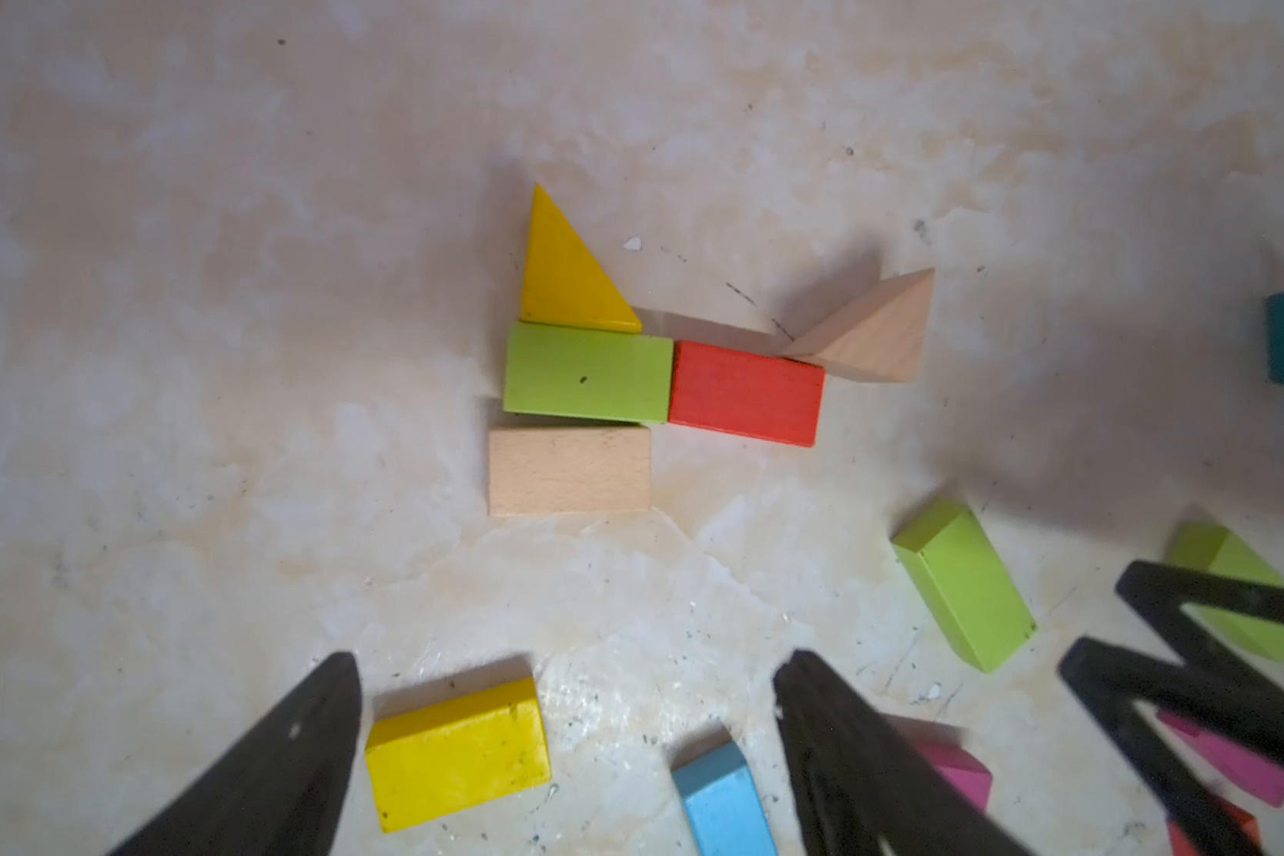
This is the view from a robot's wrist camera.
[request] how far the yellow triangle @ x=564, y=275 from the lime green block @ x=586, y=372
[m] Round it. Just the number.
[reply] 0.03
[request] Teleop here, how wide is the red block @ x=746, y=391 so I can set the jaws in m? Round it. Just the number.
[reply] 0.03
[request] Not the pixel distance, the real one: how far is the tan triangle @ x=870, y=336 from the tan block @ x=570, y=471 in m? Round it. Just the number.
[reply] 0.12
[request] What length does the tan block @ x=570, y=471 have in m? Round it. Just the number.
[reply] 0.06
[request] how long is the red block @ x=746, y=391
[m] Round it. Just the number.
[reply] 0.06
